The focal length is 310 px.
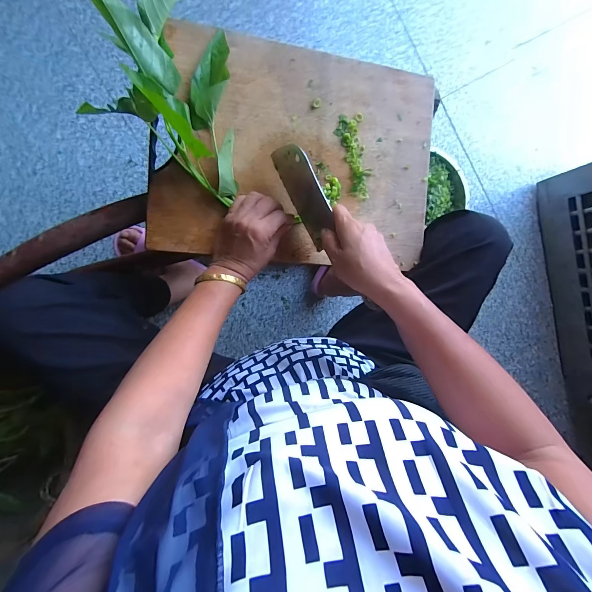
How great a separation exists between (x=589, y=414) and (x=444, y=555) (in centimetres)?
132.2

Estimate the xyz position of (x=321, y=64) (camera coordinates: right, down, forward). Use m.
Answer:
(0.036, -0.328, 0.440)

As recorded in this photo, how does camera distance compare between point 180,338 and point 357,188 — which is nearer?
point 180,338

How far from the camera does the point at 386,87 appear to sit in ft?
1.506

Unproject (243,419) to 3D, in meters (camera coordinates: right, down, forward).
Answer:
(-0.049, 0.115, 0.290)

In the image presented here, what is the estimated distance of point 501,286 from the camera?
94.0 centimetres

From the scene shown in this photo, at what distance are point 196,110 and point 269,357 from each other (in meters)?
0.330

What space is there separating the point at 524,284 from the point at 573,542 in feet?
3.283

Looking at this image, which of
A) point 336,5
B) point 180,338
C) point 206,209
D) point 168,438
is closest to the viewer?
point 168,438

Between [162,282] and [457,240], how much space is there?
50.3 cm

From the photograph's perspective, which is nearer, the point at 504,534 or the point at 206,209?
the point at 504,534

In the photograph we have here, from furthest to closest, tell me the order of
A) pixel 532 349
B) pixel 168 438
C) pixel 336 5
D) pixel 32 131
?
pixel 532 349 > pixel 336 5 > pixel 32 131 > pixel 168 438

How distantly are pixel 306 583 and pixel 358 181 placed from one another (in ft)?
1.433

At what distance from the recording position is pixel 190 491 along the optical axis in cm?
18.2

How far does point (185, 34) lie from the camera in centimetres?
40.2

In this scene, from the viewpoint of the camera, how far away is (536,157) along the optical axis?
95.1 centimetres

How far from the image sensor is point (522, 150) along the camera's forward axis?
94.5 centimetres

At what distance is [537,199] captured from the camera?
952mm

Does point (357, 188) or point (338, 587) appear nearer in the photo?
point (338, 587)

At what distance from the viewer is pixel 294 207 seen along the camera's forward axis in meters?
0.433

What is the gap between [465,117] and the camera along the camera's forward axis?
914 mm

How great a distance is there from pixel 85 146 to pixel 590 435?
1.775m

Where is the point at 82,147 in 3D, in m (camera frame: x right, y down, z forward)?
(-0.525, -0.364, 0.762)
